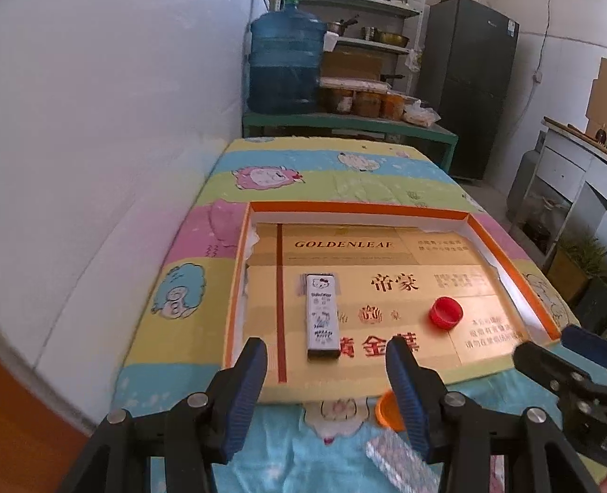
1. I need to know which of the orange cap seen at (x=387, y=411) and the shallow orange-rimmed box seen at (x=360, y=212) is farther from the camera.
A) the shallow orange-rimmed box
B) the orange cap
A) the shallow orange-rimmed box
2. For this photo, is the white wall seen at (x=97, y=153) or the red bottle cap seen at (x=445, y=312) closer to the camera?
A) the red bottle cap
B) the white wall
B) the white wall
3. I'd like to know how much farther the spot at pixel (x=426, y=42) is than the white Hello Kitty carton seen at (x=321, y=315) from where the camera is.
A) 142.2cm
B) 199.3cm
A) 142.2cm
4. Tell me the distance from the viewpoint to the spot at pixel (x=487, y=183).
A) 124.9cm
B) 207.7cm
B) 207.7cm
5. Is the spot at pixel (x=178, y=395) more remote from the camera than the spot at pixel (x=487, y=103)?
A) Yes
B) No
B) No
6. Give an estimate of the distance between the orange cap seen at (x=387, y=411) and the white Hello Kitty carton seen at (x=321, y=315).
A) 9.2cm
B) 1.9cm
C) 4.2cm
A) 9.2cm
